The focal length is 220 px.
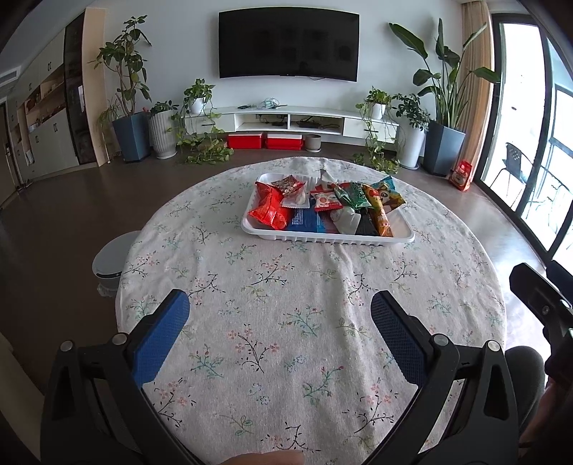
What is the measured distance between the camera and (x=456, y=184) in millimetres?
1655

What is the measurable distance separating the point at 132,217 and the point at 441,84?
9.668 ft

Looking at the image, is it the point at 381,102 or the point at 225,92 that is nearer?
the point at 381,102

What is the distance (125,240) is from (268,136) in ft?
5.753

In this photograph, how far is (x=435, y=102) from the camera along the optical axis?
1537mm

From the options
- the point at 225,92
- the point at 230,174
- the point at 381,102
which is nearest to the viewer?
the point at 230,174

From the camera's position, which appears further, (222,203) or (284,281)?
(222,203)

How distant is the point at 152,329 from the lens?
0.071 meters

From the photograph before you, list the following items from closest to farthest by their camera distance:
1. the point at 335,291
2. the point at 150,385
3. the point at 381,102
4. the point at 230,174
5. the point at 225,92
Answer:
the point at 150,385, the point at 335,291, the point at 230,174, the point at 381,102, the point at 225,92

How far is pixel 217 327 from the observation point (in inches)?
8.77

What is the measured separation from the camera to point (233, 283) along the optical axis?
275mm

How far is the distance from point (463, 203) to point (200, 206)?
208.6 cm

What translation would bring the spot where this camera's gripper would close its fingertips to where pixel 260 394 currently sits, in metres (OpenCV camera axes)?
(-0.018, 0.121, 0.035)

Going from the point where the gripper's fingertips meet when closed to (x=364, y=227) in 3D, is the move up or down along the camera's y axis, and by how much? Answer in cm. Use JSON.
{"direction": "up", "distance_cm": 3.7}

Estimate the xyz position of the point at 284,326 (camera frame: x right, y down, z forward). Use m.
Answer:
(0.006, 0.108, 0.229)

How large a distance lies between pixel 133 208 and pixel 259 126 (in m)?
1.360

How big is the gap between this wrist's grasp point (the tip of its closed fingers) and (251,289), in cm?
14.8

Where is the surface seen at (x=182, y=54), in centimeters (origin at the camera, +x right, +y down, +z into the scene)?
(-99.9, -180.6, 157.3)

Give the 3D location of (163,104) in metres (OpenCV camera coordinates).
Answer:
(-1.135, -1.219, 1.698)

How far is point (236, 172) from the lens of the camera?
0.540 m

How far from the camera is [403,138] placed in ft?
5.754

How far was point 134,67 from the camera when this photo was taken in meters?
1.415

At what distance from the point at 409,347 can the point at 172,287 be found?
27.6 cm

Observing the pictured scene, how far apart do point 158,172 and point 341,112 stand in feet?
5.820

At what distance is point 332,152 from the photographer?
2.017 metres

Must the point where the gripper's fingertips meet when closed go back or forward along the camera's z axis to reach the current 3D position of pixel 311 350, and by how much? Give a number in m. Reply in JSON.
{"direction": "forward", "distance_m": 0.074}

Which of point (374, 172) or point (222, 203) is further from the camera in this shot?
point (374, 172)
